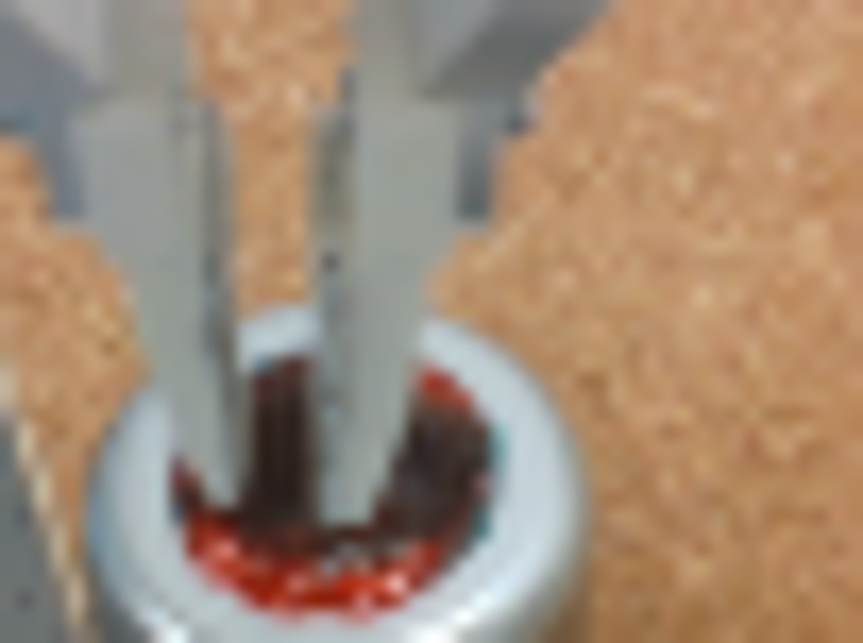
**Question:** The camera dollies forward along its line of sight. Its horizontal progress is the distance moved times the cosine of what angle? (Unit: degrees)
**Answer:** 49°

